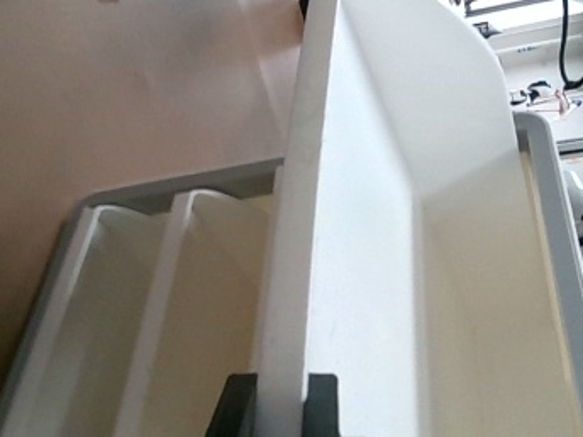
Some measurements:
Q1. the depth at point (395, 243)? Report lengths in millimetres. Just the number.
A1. 313

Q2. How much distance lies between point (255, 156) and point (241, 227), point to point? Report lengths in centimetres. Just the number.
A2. 35.9

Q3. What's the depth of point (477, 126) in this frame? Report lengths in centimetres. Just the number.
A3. 33.0

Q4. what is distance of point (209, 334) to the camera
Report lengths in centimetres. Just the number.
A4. 36.4

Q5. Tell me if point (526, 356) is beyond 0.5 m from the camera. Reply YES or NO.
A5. NO

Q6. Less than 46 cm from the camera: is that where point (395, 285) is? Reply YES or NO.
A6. YES

